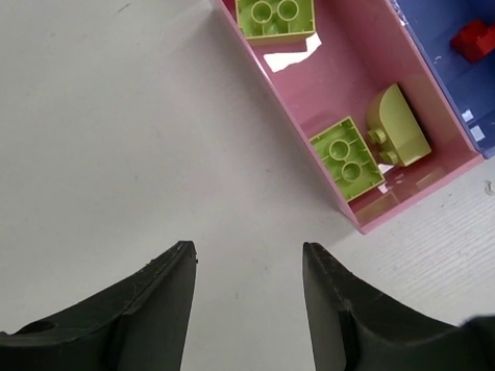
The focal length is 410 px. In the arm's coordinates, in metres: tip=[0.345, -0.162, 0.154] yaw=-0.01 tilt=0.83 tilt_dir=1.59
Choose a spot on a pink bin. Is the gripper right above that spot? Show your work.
Pink bin: pixel (324, 79)
Where the gripper would land: (258, 216)
Offset right in the picture ≈ 0.045 m
Offset up in the picture ≈ 0.092 m
Picture right, in the arm's axes = (cos(yaw), sin(yaw)) = (cos(-0.01), sin(-0.01)) = (1.000, -0.010)
Picture up, in the arm's axes = (-sin(yaw), cos(yaw)) = (0.010, 1.000)
Move = offset right × picture right + offset up × picture up = 0.045 × (1.000, -0.010) + 0.092 × (0.010, 1.000) = (0.046, 0.092) m
Goal = tip + move = (0.345, -0.162) + (0.046, 0.092) = (0.391, -0.070) m
Distance to move = √(0.046² + 0.092²) = 0.103 m
Lined up (within 0.02 m)? 0.103 ≥ 0.02, so no
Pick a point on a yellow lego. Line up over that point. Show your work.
Yellow lego: pixel (396, 132)
Where the gripper would land: (258, 216)
Offset right in the picture ≈ 0.084 m
Offset up in the picture ≈ 0.054 m
Picture right, in the arm's axes = (cos(yaw), sin(yaw)) = (cos(-0.01), sin(-0.01)) = (1.000, -0.010)
Picture up, in the arm's axes = (-sin(yaw), cos(yaw)) = (0.010, 1.000)
Move = offset right × picture right + offset up × picture up = 0.084 × (1.000, -0.010) + 0.054 × (0.010, 1.000) = (0.085, 0.053) m
Goal = tip + move = (0.345, -0.162) + (0.085, 0.053) = (0.430, -0.109) m
Distance to move = √(0.085² + 0.053²) = 0.100 m
Lined up before moving (within 0.02 m)? 0.100 ≥ 0.02, so no
